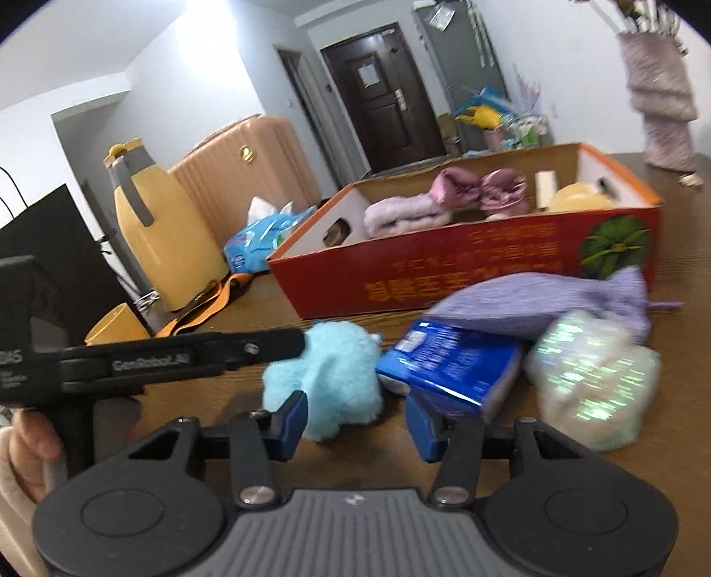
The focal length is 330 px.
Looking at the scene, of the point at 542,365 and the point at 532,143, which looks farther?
the point at 532,143

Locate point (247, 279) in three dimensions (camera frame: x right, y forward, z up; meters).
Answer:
(-0.169, 0.487, 0.064)

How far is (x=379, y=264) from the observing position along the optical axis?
0.254m

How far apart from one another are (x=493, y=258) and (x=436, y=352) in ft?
0.277

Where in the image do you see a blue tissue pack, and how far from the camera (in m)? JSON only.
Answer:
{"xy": [449, 360], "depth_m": 0.182}

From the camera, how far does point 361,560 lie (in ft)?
0.133

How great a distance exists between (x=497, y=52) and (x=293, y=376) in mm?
3032

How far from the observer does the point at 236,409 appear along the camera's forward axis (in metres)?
0.257

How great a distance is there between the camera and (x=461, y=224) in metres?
0.209

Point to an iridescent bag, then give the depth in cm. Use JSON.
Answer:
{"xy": [596, 377], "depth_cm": 11.3}

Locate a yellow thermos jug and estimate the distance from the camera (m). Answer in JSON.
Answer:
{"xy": [165, 235], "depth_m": 0.460}

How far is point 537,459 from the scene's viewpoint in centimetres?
6.5

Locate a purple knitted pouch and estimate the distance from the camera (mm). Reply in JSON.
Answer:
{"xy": [547, 306], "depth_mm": 149}

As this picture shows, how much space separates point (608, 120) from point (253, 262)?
1276mm

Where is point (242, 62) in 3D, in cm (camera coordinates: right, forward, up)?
(-96.7, 202.6, 217.9)

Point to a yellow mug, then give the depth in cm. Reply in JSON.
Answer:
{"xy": [116, 329], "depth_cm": 40.1}

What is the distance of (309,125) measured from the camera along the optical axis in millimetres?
3129

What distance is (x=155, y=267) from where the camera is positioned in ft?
1.567

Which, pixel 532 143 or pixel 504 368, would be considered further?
pixel 532 143

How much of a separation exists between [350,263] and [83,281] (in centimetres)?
49.1

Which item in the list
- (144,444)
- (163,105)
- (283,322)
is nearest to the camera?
(144,444)

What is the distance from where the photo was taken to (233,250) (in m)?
0.486
